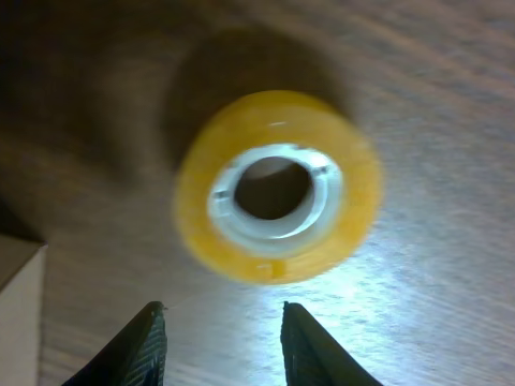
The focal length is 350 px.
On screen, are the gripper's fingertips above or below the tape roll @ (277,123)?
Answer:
below
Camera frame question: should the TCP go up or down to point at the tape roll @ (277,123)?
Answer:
up
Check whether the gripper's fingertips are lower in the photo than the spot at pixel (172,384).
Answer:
no
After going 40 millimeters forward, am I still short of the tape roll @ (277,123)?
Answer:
no
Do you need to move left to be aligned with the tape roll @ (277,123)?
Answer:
no
